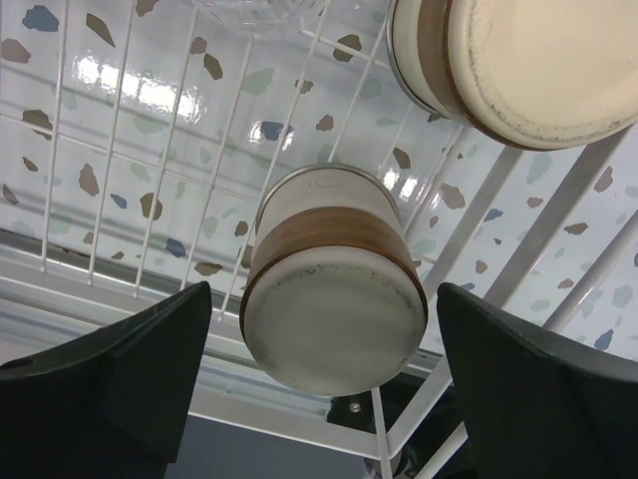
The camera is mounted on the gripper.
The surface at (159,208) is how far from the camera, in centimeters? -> It's about 26 centimeters away.
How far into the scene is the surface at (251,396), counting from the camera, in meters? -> It's about 0.33 meters away.
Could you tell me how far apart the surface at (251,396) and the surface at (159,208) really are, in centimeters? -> I'd say 17 centimeters.
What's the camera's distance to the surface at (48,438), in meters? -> Close to 0.07 meters.
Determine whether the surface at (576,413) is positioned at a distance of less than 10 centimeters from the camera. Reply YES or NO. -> YES
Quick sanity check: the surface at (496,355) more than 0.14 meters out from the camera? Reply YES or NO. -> NO
